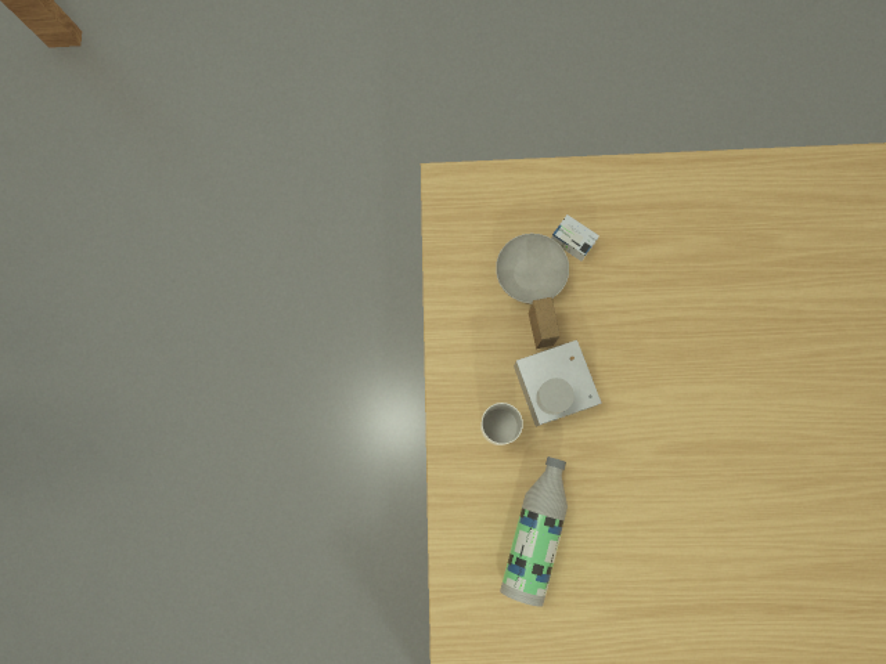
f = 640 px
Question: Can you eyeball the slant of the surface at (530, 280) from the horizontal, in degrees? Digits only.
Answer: 0

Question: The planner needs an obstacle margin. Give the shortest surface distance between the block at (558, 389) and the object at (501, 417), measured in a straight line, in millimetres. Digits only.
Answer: 25

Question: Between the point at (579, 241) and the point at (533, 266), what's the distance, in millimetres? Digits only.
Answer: 86

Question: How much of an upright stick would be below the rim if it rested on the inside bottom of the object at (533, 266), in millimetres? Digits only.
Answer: 35

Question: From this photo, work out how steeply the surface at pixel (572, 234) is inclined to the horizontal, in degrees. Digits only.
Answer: 1

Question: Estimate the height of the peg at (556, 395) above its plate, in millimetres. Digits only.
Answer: 50

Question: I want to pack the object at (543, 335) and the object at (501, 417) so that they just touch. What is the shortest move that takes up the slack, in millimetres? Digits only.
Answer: 112

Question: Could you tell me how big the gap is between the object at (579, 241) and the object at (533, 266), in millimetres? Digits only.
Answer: 9

